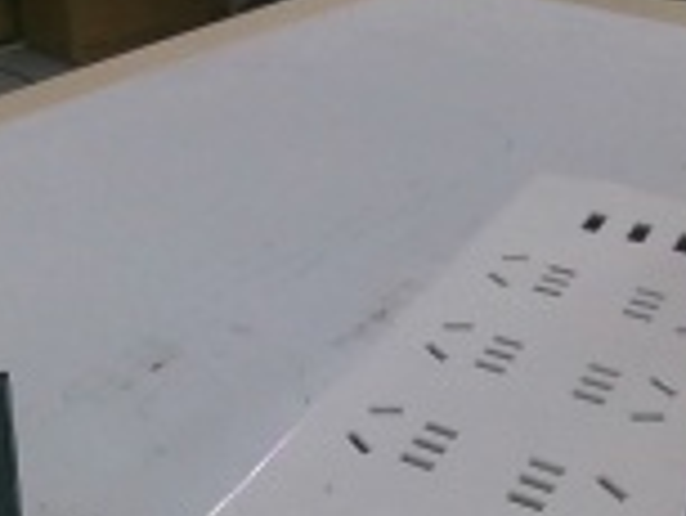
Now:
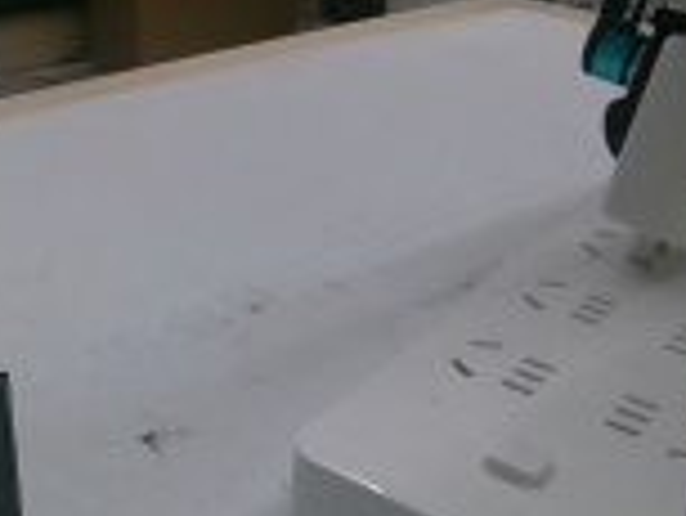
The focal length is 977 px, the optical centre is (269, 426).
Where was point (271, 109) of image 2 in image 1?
[176, 123]
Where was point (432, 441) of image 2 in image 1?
out of view
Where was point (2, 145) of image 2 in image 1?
out of view
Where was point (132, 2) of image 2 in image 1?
out of view
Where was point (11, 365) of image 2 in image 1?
out of view
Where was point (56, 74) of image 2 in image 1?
out of view
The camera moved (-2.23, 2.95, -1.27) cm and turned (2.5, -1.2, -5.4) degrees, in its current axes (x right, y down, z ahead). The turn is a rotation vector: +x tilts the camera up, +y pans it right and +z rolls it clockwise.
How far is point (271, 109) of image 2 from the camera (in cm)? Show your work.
Same point in image 1: (176, 123)
Lens distortion: small
Corrected for the turn = (176, 123) rotated by (-2.5, 1.2, 5.4) degrees = (224, 163)
Parallax in y = 163 - 109 = 54 px
Pixels from centre = 163 - 426 = -263 px
Depth = (focal length * move down - pixels from centre * move ahead) / parallax = (977 * 2.95 - (-263) * (-1.27)) / 54 = (2882.15 - 334.01) / 54 = 2548.14 / 54 = 47.2 cm
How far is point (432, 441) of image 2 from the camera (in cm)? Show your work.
Same point in image 1: out of view, so can't triangulate
Depth by eye: about 21.0 cm
